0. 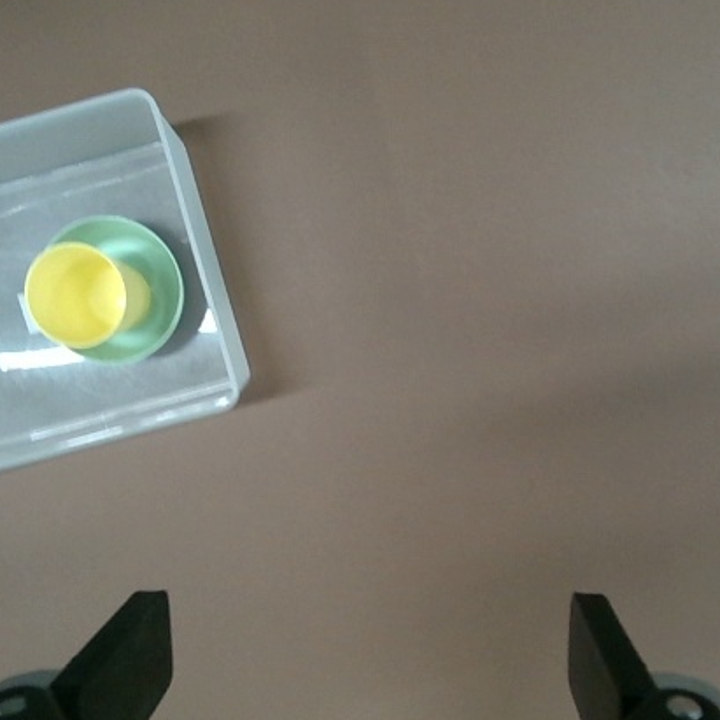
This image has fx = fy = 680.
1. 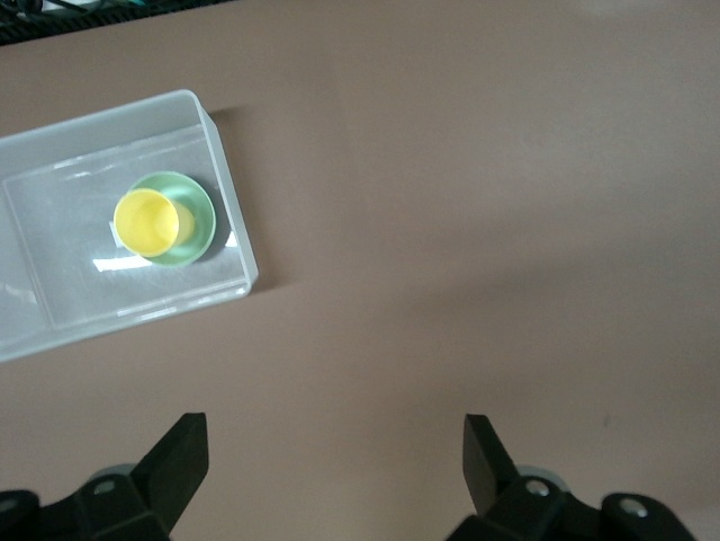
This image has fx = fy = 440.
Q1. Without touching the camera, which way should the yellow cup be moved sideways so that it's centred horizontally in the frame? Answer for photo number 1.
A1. Right

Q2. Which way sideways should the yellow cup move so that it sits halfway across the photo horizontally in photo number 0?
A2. Right

